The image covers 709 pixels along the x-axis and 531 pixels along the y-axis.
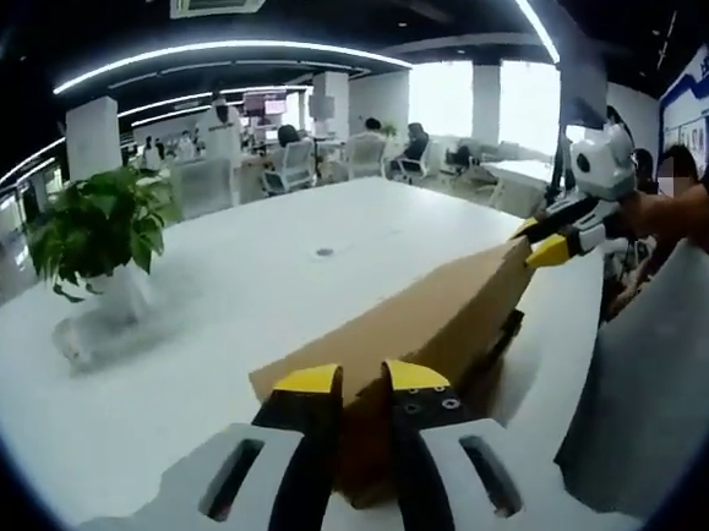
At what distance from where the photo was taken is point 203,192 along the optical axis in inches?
62.84

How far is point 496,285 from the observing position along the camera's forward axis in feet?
0.61

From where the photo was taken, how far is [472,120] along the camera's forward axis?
13.713 ft

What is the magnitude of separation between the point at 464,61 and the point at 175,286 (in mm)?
5950

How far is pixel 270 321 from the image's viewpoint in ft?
1.39

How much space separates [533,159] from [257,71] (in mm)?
6136

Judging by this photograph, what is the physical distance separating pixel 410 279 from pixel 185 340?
444mm

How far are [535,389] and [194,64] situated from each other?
590.8 centimetres

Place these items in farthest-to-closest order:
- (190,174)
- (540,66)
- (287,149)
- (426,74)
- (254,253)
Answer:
(426,74)
(540,66)
(287,149)
(190,174)
(254,253)

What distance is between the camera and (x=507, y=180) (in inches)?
80.28

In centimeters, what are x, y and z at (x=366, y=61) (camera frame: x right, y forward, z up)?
(28.9, 475.6, 479.0)

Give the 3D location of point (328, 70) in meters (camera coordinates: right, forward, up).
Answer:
(-0.649, 5.125, 4.839)

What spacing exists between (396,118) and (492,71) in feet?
8.25

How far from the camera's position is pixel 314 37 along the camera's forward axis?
327.2 centimetres

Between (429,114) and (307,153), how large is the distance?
341.2cm

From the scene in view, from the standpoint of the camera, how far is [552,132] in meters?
3.17

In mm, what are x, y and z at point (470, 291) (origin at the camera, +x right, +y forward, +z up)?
(85, 178, -20)

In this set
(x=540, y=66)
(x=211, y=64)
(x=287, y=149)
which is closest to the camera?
(x=287, y=149)

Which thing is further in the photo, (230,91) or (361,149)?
(230,91)

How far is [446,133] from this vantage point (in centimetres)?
460.4

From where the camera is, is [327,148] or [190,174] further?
[327,148]

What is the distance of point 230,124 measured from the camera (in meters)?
2.23

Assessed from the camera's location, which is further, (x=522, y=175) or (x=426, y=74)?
(x=426, y=74)
